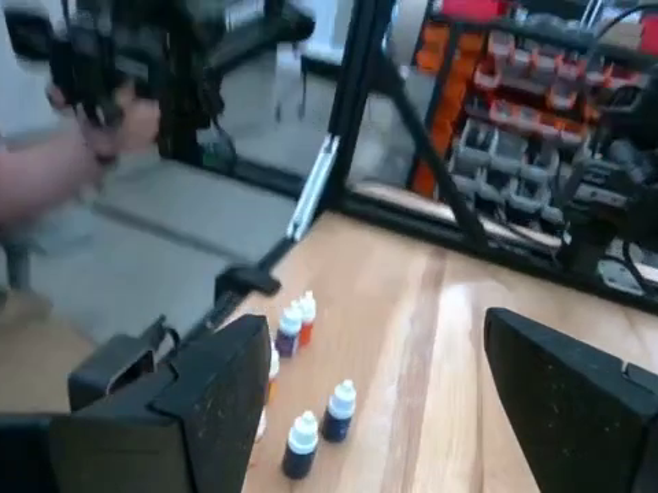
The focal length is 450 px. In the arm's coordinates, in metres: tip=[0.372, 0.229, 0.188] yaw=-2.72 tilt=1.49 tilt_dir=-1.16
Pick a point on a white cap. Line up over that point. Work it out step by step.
White cap: at (302, 433)
Going straight down, the gripper lands: below the image
Offset right in the image ≈ -0.006 m
Offset up in the image ≈ 0.100 m
Image right, in the arm's axes = (cos(yaw), sin(yaw)) = (cos(-2.72), sin(-2.72)) = (-0.912, -0.409)
Image up, in the arm's axes = (-sin(yaw), cos(yaw)) = (0.409, -0.912)
Move = offset right × image right + offset up × image up = -0.006 × (-0.912, -0.409) + 0.100 × (0.409, -0.912) = (0.046, -0.089) m
New position = tip + move = (0.372, 0.229) + (0.046, -0.089) = (0.418, 0.140) m
Length of the move = √(0.046² + (-0.089)²) = 0.100 m
Lined up to begin with (within 0.02 m)? 0.100 ≥ 0.02, so no
